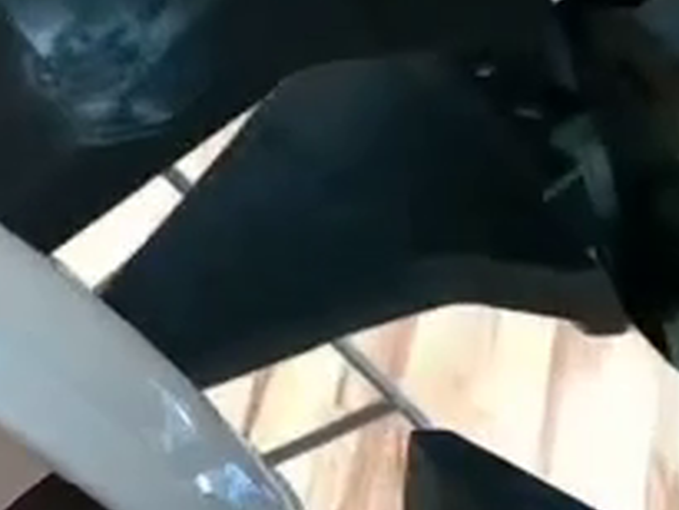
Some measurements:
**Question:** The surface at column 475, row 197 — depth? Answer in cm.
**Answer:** about 15.4 cm

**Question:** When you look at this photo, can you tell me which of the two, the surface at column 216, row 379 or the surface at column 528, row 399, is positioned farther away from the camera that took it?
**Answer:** the surface at column 528, row 399

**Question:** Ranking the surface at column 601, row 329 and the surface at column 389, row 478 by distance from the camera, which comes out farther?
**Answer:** the surface at column 389, row 478

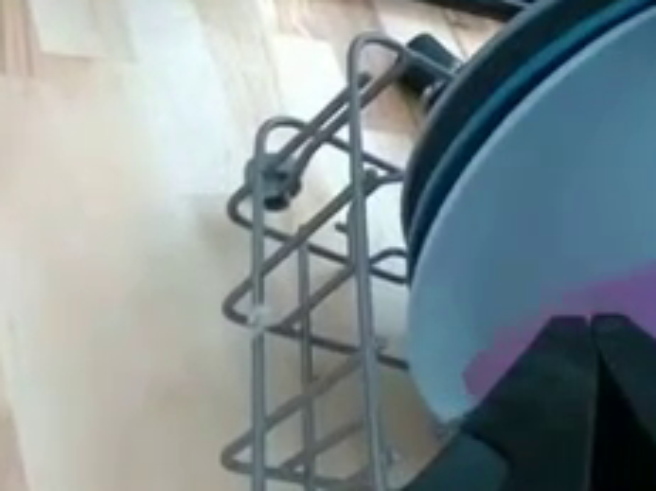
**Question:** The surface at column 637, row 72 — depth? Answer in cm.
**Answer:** about 23.1 cm

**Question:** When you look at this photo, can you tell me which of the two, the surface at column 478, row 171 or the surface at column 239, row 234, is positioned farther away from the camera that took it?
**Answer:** the surface at column 239, row 234

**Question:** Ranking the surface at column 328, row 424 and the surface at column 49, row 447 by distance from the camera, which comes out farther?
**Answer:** the surface at column 328, row 424

